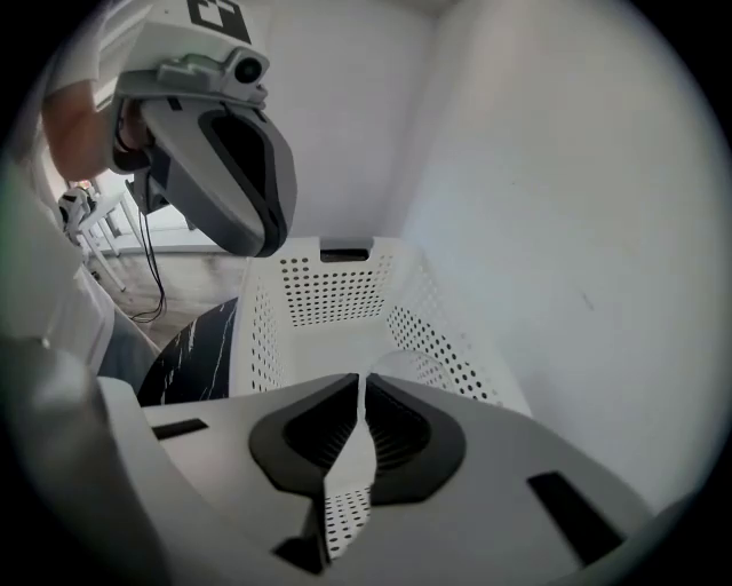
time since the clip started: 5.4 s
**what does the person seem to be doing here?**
handling a laundry basket with grippers

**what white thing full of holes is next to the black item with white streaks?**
basket

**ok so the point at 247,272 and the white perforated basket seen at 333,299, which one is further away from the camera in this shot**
The white perforated basket seen at 333,299

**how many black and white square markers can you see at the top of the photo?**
just one

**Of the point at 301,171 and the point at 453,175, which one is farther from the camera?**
The point at 301,171

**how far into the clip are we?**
we're 5.4 s into the clip.

